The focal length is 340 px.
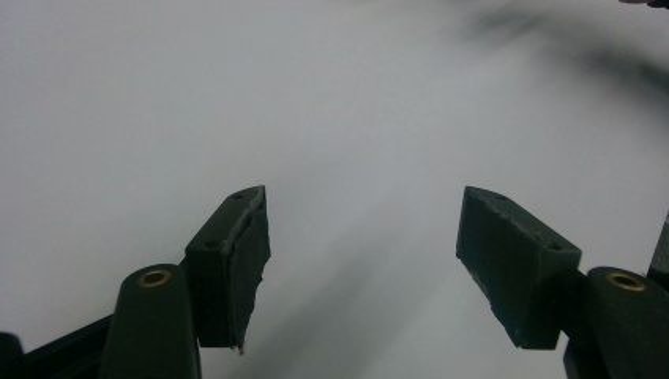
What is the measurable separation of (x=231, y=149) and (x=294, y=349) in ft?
0.364

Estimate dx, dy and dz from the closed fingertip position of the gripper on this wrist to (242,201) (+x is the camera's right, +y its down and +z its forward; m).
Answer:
(-0.033, -0.004, -0.026)

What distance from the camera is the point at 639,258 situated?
0.672 ft

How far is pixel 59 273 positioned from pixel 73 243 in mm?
14

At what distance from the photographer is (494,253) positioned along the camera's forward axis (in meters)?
0.087

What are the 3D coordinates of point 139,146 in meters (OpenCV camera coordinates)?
(-0.105, -0.024, 0.184)

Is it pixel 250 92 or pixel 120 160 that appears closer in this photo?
pixel 120 160

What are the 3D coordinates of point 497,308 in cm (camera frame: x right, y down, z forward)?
(4.1, 3.0, 8.5)

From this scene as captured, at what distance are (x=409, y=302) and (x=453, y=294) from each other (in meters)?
0.024

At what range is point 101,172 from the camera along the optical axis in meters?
0.172

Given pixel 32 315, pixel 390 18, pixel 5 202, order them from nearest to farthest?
pixel 32 315 < pixel 5 202 < pixel 390 18

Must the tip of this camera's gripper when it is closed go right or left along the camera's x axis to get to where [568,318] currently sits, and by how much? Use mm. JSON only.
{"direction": "right", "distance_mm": 39}

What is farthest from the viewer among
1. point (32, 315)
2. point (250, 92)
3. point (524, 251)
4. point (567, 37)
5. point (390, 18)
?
point (567, 37)

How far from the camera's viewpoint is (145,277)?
0.214 feet

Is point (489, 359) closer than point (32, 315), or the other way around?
point (32, 315)

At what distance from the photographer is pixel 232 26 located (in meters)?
0.254

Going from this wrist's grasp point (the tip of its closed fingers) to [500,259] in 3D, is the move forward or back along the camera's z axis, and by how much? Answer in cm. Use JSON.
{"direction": "back", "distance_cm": 3.0}

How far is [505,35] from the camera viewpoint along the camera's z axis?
31.9 cm

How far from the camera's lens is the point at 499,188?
0.214 m

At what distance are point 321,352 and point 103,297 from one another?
94mm

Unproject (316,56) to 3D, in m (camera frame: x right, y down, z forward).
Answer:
(-0.014, -0.098, 0.252)

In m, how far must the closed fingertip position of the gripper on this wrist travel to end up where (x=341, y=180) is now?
0.084

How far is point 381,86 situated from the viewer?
246mm

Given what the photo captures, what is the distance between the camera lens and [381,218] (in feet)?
0.615

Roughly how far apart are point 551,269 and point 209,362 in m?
0.128

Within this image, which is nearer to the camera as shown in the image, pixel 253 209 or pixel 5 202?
pixel 253 209

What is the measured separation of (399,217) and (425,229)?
0.015 meters
